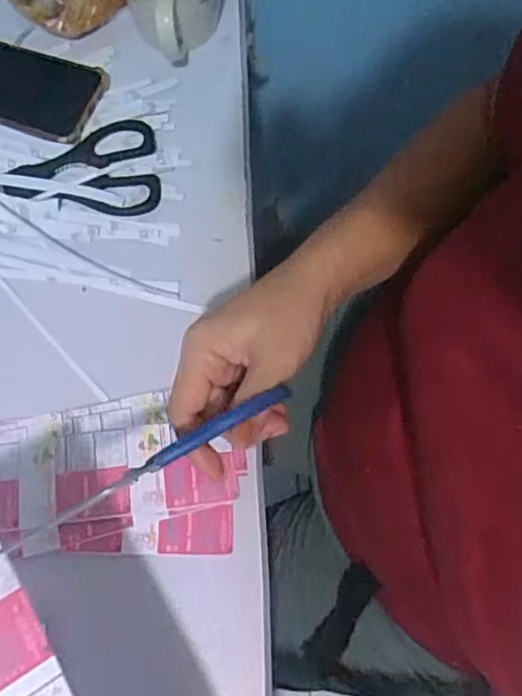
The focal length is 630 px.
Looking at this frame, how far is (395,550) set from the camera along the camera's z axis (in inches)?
17.17

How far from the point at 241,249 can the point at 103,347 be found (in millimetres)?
131

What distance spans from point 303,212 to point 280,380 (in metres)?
0.859

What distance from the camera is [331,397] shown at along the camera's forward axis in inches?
21.17

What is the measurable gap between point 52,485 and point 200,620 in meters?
0.137

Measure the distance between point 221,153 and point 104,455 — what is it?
0.259m

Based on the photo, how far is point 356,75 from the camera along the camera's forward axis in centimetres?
83.3

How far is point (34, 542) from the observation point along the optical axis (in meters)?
0.429

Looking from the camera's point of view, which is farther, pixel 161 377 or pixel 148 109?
pixel 148 109

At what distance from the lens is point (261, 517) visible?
0.478 m

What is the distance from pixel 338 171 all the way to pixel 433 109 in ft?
0.615

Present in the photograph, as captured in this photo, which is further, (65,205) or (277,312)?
(65,205)

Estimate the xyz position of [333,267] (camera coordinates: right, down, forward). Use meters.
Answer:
(0.042, -0.049, 0.377)

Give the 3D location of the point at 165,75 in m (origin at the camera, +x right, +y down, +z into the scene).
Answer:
(-0.085, -0.240, 0.533)

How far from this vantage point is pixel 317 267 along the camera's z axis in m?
0.376

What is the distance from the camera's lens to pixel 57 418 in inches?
17.84

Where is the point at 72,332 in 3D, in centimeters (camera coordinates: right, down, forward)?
(-14.4, -1.3, 47.2)

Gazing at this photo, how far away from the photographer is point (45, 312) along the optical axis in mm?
475

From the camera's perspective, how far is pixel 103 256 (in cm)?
48.8

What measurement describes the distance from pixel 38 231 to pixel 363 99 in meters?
0.577

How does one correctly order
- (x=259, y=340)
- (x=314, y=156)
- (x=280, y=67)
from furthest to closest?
1. (x=314, y=156)
2. (x=280, y=67)
3. (x=259, y=340)

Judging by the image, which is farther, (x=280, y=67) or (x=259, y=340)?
(x=280, y=67)

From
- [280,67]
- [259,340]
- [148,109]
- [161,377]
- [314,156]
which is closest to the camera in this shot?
[259,340]
